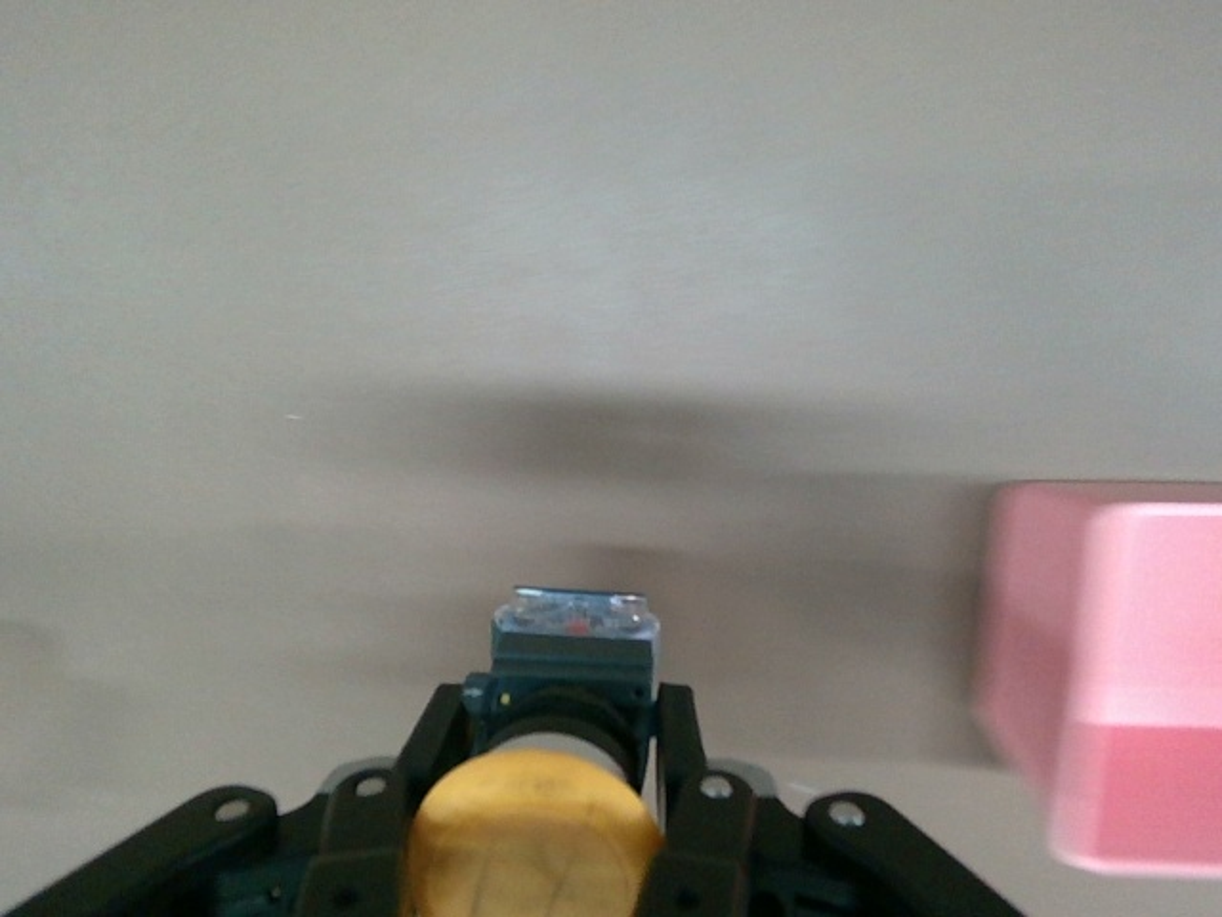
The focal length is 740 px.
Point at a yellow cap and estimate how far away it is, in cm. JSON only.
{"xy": [527, 831], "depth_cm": 10.5}
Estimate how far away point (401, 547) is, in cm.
27.3
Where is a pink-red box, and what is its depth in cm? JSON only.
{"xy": [1121, 730], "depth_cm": 27.4}
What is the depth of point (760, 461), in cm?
26.6
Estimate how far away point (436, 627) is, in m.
0.278
